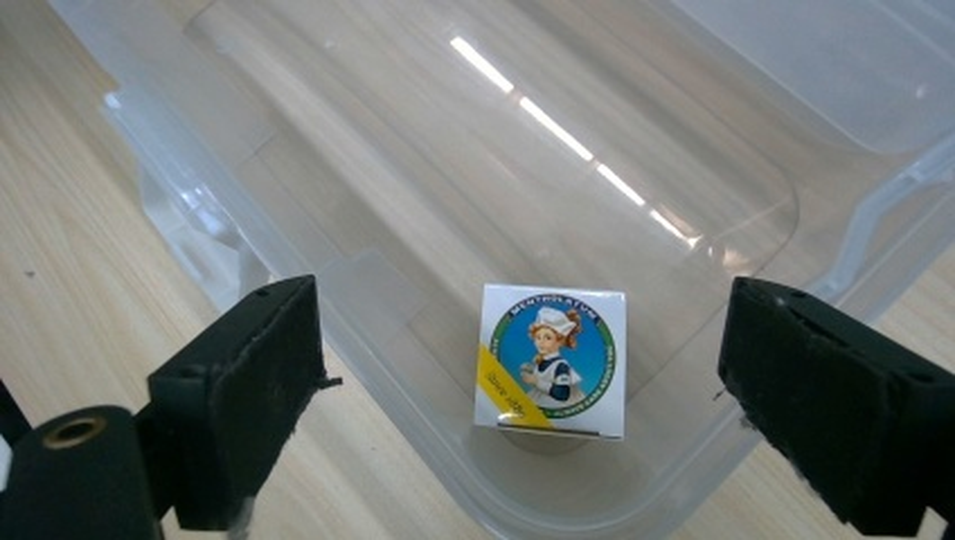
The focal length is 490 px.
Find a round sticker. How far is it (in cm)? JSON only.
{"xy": [552, 340], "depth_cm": 15.0}
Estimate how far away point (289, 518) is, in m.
0.210
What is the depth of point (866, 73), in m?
0.234
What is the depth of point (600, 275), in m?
0.222
